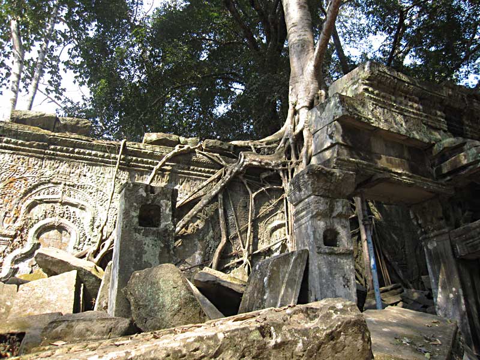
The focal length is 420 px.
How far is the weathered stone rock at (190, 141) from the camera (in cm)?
810.9
